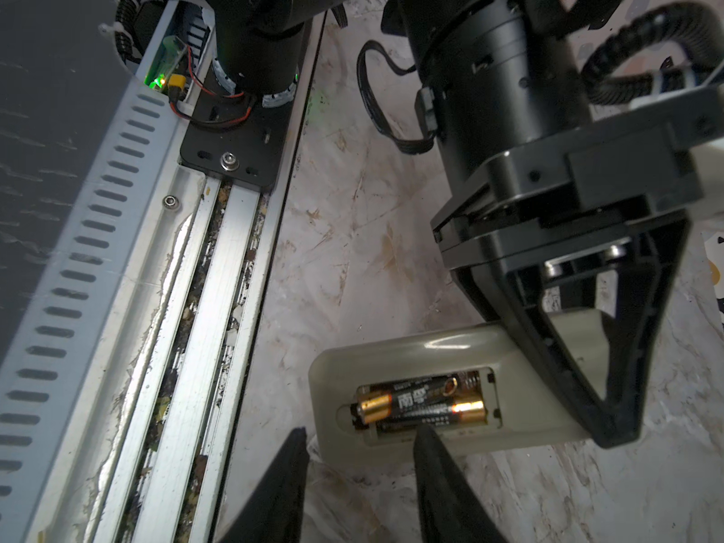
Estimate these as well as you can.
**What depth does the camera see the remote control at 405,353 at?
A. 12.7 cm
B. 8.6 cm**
A

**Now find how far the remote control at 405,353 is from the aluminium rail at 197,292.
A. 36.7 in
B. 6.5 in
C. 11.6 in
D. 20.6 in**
B

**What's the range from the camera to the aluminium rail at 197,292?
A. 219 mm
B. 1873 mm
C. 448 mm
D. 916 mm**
A

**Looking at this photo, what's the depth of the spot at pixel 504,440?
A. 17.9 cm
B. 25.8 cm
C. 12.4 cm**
C

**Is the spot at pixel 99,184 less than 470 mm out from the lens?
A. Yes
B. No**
A

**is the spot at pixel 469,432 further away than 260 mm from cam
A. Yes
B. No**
B

